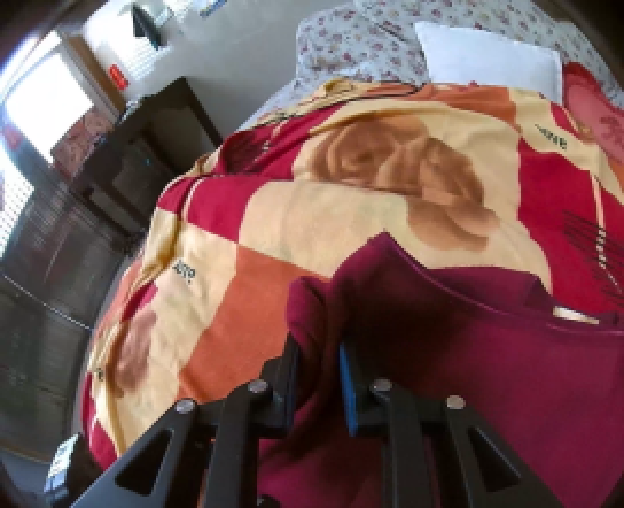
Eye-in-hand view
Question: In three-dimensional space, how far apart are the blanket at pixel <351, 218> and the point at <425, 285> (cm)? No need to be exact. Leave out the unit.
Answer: 8

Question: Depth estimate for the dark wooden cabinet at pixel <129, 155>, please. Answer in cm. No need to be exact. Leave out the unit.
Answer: 132

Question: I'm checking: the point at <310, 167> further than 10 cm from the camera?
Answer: yep

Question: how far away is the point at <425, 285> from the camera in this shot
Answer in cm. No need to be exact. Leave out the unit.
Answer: 12

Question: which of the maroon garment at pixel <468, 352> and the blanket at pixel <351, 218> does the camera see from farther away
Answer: blanket

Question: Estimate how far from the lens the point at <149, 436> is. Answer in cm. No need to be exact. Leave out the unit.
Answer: 5

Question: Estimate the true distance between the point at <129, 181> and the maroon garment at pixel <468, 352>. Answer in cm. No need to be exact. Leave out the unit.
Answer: 218

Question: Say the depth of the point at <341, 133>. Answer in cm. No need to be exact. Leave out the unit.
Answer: 23

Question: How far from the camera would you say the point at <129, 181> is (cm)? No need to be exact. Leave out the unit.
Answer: 140

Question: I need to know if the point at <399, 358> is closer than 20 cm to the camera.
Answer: yep

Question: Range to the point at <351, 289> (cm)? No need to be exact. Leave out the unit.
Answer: 12

